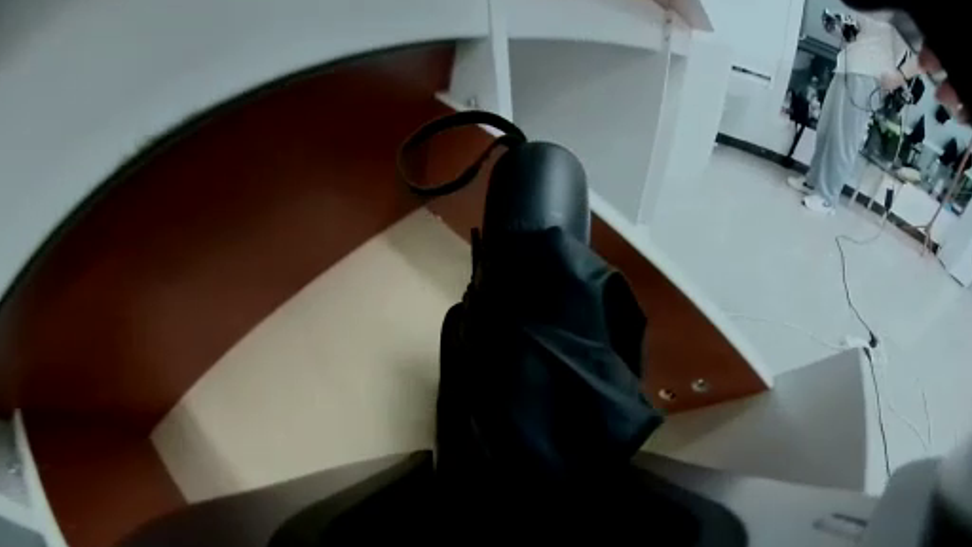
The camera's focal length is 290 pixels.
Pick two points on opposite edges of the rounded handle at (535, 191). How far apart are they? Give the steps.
Real size ≈ 3.8 cm
Endpoints: (488, 189), (587, 194)
Size in the image = √((587 − 488)² + (194 − 189)²) = 99 px
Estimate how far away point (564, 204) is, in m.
0.10
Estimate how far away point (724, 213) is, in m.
1.22
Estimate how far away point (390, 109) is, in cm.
13.2
